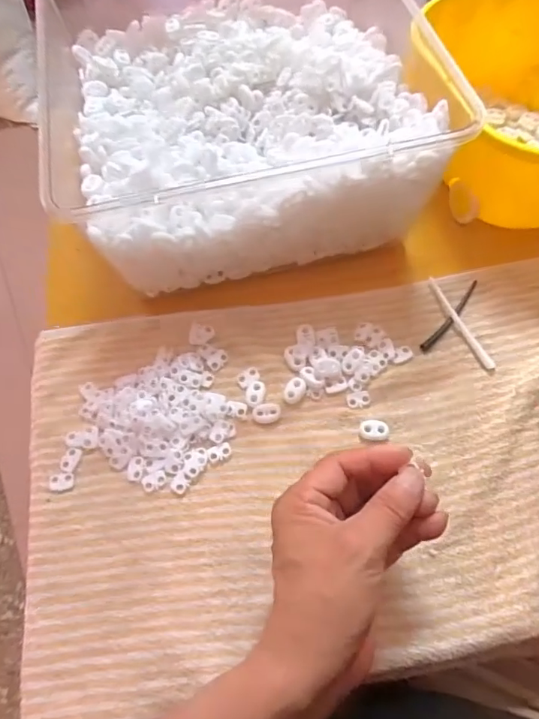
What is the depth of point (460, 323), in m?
0.41
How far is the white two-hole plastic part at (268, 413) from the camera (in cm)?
39.1
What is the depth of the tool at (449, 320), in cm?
42.6
